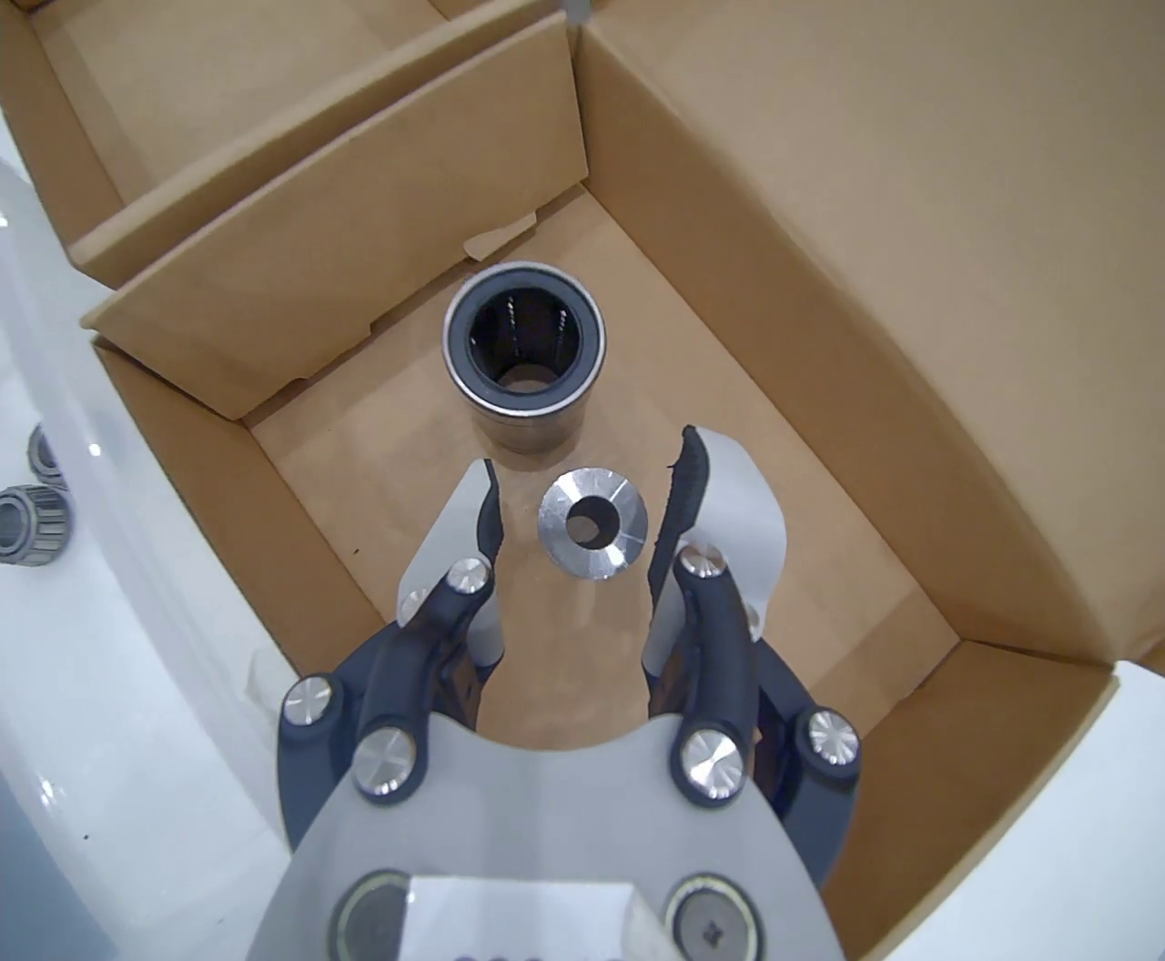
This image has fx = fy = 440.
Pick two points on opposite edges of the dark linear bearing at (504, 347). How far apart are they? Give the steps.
Real span ≈ 4.9 cm
Opposite edges: (444, 325), (594, 382)
Span in pixels = √((594 - 444)² + (382 - 325)²) = 160 px
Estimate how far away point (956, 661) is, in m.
0.185
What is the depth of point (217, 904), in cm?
17.6
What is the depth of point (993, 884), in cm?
17.8
